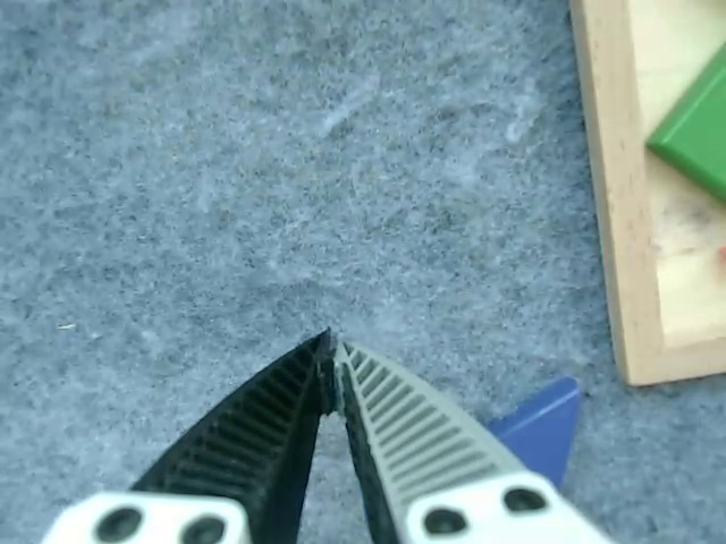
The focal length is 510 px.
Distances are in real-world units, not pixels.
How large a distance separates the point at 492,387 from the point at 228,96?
0.343ft

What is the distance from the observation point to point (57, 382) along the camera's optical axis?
0.503 ft

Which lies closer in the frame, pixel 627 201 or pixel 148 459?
pixel 627 201

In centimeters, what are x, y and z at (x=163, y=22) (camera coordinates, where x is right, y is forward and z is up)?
(-5.0, 12.8, 6.3)

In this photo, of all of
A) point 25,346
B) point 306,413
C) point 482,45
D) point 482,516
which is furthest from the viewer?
point 25,346

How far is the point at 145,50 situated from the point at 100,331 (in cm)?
7.8

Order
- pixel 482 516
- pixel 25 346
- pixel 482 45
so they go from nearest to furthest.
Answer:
pixel 482 516
pixel 482 45
pixel 25 346

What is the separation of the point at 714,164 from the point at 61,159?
16.2cm

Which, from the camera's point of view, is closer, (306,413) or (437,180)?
(306,413)

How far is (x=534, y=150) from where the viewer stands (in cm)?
12.8

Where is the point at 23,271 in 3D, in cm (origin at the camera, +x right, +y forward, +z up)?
(-9.7, 14.6, 0.1)

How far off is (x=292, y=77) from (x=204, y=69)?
2.2 centimetres

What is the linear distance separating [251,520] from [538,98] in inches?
4.34

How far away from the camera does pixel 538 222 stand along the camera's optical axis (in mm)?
131

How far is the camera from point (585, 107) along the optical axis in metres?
0.123

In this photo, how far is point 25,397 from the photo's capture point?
0.156m

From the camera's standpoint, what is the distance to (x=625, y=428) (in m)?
0.142

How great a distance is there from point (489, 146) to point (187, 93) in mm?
78

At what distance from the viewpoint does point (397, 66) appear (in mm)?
126

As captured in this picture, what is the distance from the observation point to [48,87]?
0.134 m

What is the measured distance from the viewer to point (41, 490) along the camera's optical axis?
0.534 ft

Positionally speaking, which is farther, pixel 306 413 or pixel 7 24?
pixel 7 24

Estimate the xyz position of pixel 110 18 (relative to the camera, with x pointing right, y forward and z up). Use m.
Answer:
(-0.063, 0.129, 0.064)
